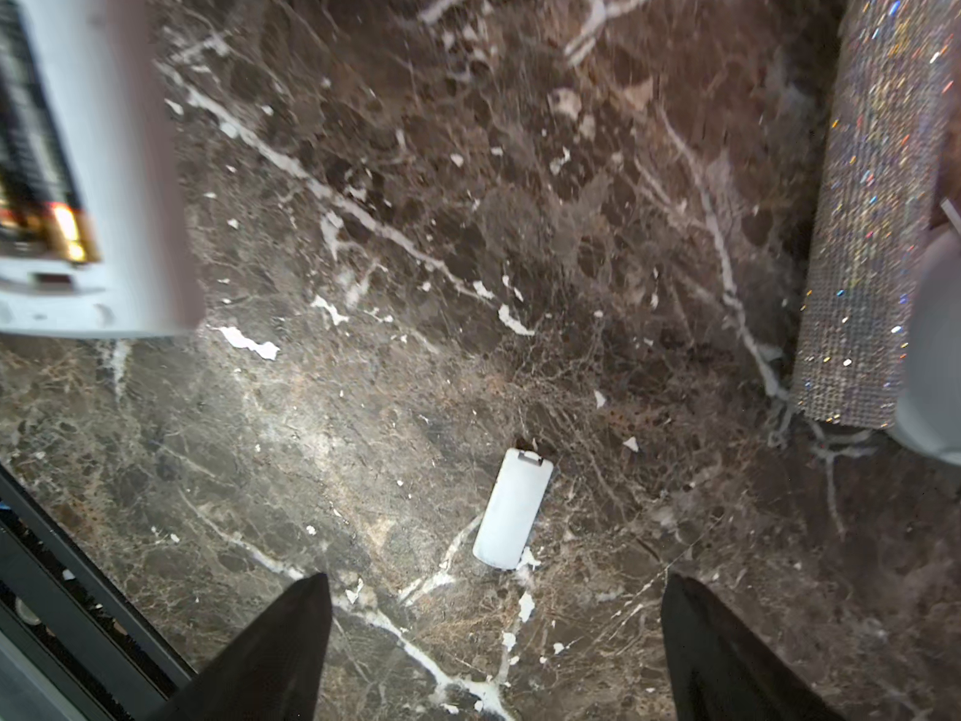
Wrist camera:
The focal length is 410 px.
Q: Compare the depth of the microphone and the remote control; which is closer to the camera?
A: The nearer one is the remote control.
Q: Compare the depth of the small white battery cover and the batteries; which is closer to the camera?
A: The nearer one is the batteries.
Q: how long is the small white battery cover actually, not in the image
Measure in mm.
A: I'd guess 62 millimeters.
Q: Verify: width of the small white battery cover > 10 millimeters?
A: Yes
